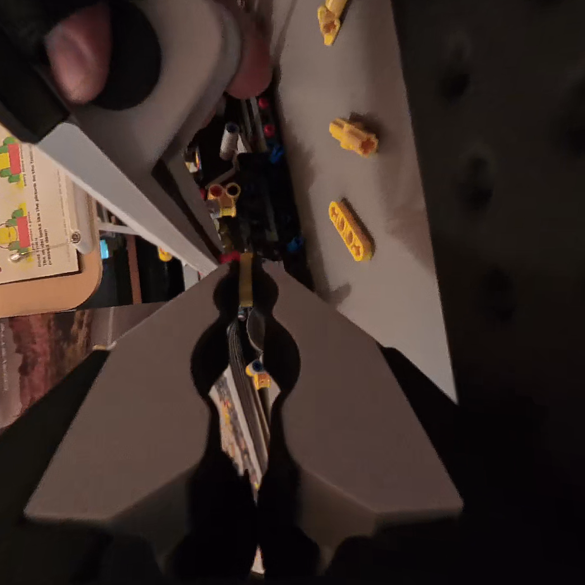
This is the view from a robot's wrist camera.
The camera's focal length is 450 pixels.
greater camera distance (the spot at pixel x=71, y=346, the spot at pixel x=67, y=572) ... The spot at pixel x=71, y=346
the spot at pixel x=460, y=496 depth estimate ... 0.068 m
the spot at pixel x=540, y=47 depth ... 0.069 m
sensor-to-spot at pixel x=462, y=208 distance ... 0.090 m
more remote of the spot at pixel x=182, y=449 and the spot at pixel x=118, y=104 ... The spot at pixel x=118, y=104
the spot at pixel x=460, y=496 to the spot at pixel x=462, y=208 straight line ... 0.052 m
